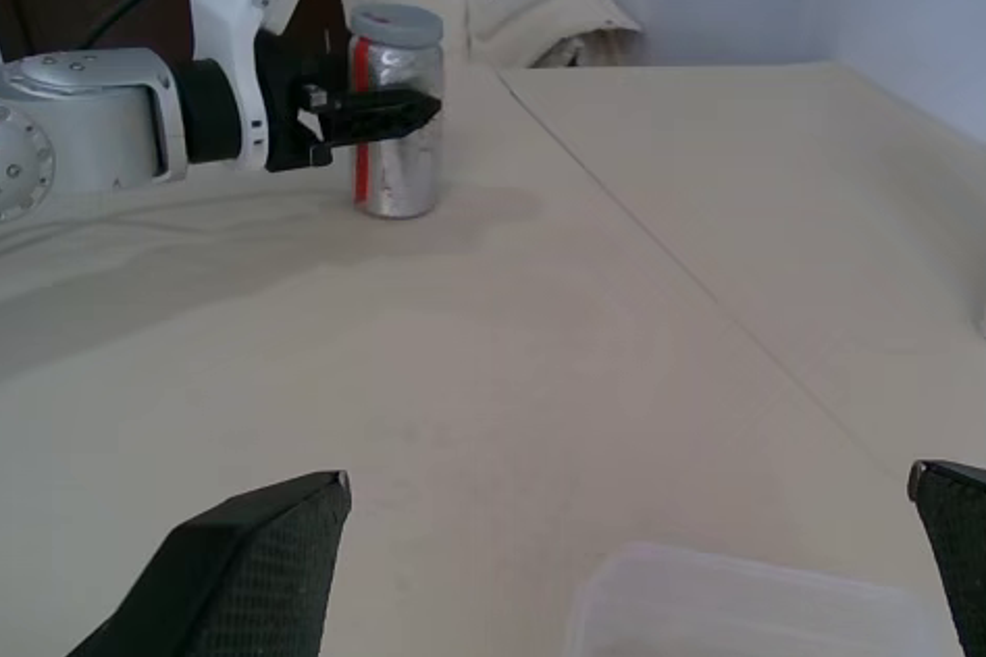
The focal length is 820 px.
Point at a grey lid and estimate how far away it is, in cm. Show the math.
Location: (402, 25)
Opposite edges: (349, 20), (442, 30)
Span in pixels = sqrt((442 - 349)**2 + (30 - 20)**2) = 94 px
Real span ~ 4.9 cm
Depth = focal length * real span / span in pixels = 820 * 4.9 / 94 = 42.7 cm
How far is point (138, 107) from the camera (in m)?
0.363
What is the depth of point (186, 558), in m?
0.071
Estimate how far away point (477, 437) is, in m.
0.344
